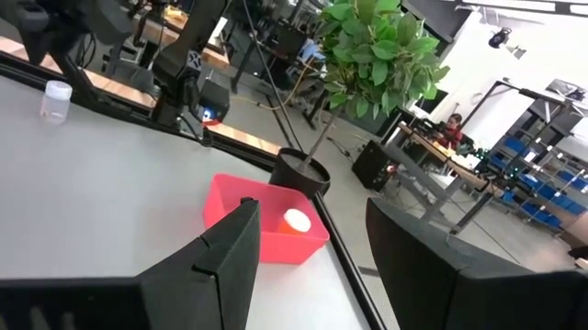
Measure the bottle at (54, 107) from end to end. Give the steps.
True size ≈ 6.7 cm
Opposite edges: (51, 122), (61, 82)
Size in pixels = √((61 − 51)² + (122 − 82)²) = 41 px
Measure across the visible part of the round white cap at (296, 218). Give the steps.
True size ≈ 4.5 cm
Opposite edges: (288, 210), (308, 230)
Size in pixels = √((308 − 288)² + (230 − 210)²) = 28 px
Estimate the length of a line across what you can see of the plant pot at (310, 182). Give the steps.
True size ≈ 10.9 cm
Opposite edges: (276, 163), (329, 184)
Size in pixels = √((329 − 276)² + (184 − 163)²) = 57 px
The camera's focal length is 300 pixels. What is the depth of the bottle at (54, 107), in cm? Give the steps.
Depth = focal length × true size / size in pixels = 300 × 6.7 / 41 = 49.0 cm
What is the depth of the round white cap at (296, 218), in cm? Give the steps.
Depth = focal length × true size / size in pixels = 300 × 4.5 / 28 = 48.2 cm
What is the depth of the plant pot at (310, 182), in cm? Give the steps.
Depth = focal length × true size / size in pixels = 300 × 10.9 / 57 = 57.4 cm
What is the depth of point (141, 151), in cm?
52.7
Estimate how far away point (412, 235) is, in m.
0.075
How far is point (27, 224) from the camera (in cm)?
31.7
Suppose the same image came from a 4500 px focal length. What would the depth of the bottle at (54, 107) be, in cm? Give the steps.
Depth = focal length × true size / size in pixels = 4500 × 6.7 / 41 = 735.4 cm
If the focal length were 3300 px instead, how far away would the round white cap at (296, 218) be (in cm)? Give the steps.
Depth = focal length × true size / size in pixels = 3300 × 4.5 / 28 = 530.4 cm
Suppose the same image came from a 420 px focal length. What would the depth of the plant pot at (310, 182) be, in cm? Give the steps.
Depth = focal length × true size / size in pixels = 420 × 10.9 / 57 = 80.3 cm
